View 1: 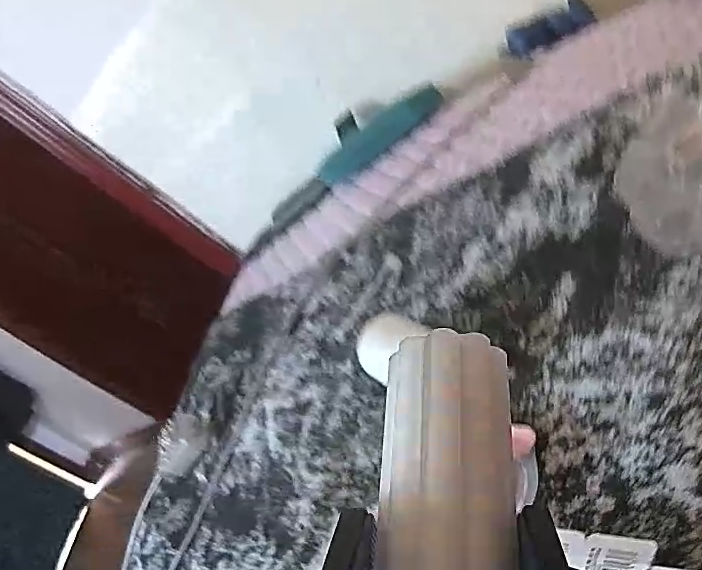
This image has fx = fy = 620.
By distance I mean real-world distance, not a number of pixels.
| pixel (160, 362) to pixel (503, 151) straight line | 1470 millimeters. |
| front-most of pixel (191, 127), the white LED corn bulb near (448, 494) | The white LED corn bulb near (448, 494). |
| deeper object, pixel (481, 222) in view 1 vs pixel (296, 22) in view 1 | Pixel (296, 22) in view 1. |
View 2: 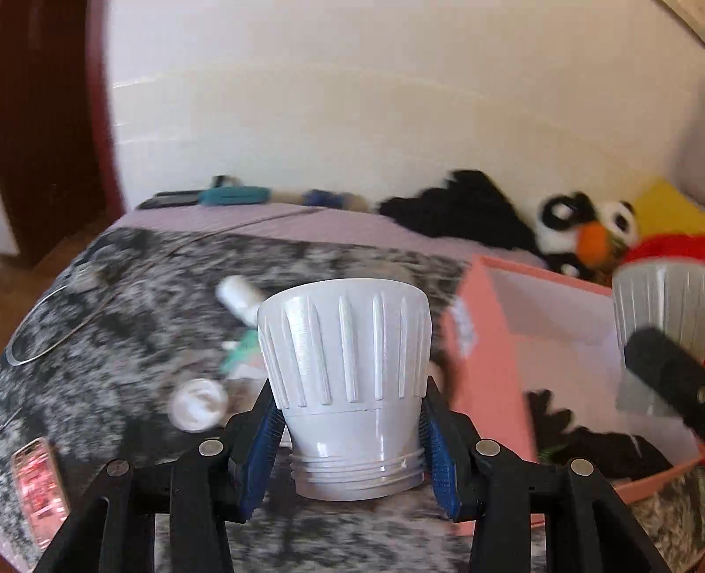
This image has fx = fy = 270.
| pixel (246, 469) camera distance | 62 millimeters. |
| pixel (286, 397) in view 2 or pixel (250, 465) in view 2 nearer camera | Pixel (250, 465) in view 2. |
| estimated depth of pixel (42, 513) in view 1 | 2097 millimeters. |
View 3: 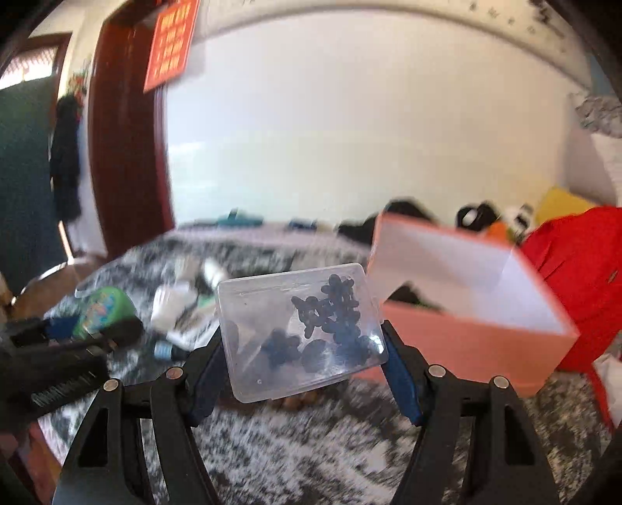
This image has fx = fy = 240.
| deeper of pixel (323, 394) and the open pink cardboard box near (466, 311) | The open pink cardboard box near (466, 311). |
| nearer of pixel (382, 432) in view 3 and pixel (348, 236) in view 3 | Pixel (382, 432) in view 3. |
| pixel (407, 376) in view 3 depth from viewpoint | 73 millimeters. |
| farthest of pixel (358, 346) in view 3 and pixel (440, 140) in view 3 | Pixel (440, 140) in view 3. |
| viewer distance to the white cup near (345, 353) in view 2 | 83 millimeters. |
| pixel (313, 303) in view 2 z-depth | 85 millimeters. |
